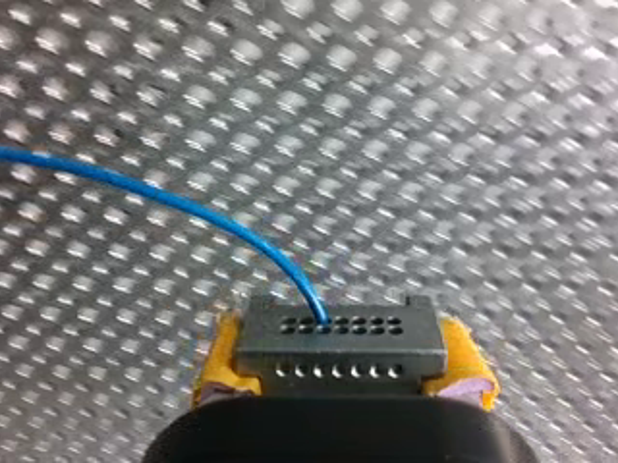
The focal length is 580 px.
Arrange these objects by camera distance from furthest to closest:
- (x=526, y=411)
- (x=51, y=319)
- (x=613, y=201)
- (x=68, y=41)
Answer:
(x=526, y=411) > (x=51, y=319) > (x=613, y=201) > (x=68, y=41)

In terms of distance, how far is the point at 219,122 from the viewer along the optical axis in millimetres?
263

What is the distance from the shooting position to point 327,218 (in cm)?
28.3

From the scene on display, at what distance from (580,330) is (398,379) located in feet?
0.779

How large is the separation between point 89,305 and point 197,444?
0.252 metres

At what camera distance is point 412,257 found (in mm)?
291

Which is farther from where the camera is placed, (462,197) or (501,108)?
(462,197)

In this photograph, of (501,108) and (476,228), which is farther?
(476,228)

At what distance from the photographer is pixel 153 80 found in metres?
0.254

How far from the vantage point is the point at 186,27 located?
0.244 m

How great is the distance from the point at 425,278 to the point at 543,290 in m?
0.062

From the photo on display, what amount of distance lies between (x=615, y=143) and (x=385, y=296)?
131 millimetres

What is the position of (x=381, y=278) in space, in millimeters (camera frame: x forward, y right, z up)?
(299, 38, -25)

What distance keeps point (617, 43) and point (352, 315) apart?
0.195 meters

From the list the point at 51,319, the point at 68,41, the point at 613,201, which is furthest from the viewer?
the point at 51,319

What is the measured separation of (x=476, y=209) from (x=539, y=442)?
0.170 metres

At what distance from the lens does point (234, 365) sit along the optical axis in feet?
0.379

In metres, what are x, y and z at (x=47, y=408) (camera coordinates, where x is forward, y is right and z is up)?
(0.343, -0.151, -0.103)

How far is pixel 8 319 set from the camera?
0.314m

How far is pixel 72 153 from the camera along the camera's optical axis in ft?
0.888

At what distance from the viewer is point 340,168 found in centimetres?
27.0

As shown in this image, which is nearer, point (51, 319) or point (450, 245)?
point (450, 245)

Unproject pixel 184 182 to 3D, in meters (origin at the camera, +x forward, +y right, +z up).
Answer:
(0.276, -0.058, 0.023)
